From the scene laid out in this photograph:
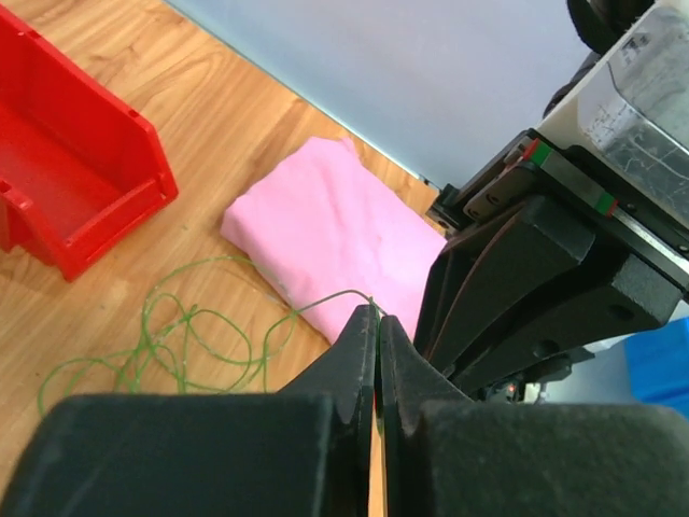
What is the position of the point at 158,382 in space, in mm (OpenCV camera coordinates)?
(-142, 96, 368)

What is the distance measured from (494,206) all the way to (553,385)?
537mm

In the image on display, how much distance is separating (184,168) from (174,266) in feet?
0.367

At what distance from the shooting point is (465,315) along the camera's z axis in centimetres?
16.0

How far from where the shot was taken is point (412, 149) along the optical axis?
725 millimetres

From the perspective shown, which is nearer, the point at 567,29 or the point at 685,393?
the point at 567,29

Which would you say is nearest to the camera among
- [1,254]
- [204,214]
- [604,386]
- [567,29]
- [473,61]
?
[1,254]

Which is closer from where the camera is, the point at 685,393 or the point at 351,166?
the point at 351,166

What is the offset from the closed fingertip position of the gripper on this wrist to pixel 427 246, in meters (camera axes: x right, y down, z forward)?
(0.089, -0.035, 0.403)

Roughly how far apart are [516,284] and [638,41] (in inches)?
3.06

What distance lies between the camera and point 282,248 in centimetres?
44.2

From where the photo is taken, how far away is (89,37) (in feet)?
1.627

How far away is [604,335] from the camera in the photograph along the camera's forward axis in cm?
13.8

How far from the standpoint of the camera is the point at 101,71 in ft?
1.581

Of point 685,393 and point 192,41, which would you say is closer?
point 192,41

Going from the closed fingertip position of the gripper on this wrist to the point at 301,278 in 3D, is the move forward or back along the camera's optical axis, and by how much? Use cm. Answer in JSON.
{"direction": "forward", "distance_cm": 29.2}

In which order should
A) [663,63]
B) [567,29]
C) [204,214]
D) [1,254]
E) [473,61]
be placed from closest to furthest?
[663,63] < [1,254] < [204,214] < [567,29] < [473,61]

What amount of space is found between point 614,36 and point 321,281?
33.4 centimetres

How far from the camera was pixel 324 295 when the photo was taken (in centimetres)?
44.6

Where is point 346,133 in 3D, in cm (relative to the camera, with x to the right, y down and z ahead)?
(0.4, -17.1, 63.7)

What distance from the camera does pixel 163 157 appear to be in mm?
399

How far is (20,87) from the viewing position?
410mm

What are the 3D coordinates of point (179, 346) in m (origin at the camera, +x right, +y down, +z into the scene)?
(-0.134, 0.072, 0.389)

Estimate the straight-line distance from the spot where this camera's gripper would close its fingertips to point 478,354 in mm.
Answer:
45

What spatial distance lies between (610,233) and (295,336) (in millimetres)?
354

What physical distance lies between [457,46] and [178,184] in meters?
0.390

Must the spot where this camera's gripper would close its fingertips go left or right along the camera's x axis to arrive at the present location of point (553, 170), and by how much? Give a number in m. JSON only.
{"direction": "right", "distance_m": 0.046}
